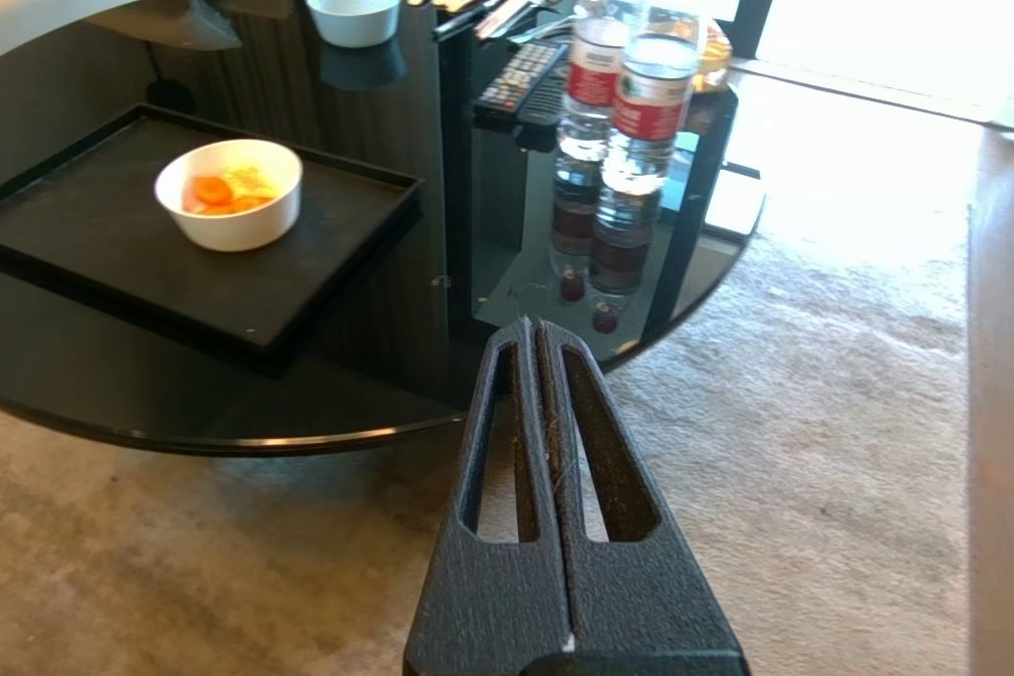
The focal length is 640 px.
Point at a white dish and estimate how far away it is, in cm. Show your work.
Position in the image: (238, 232)
Edges: (156, 195), (300, 195)
Apparent size = 300 - 156 = 144 px
Physical size ~ 12.0 cm
Depth = focal length * physical size / apparent size = 640 * 12.0 / 144 = 53.3 cm
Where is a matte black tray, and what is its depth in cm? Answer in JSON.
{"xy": [68, 227], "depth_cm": 57.4}
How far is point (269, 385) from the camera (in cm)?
46.2
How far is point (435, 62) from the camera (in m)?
0.81
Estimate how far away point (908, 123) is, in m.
1.54
